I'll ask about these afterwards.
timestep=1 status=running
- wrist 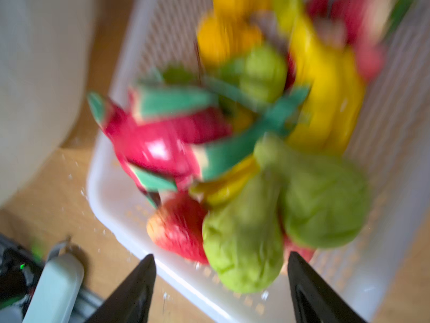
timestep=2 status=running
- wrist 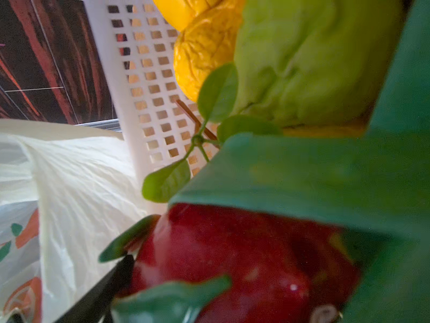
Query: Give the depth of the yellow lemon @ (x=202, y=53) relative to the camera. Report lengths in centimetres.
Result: 10.6cm
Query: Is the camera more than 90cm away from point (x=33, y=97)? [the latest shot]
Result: no
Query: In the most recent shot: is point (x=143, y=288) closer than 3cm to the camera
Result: no
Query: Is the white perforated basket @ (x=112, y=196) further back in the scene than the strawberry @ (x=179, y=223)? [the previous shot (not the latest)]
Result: yes
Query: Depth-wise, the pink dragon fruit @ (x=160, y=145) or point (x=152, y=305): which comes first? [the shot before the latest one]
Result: the pink dragon fruit @ (x=160, y=145)
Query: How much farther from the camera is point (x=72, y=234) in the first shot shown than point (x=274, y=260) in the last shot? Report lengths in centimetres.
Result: 32.0cm
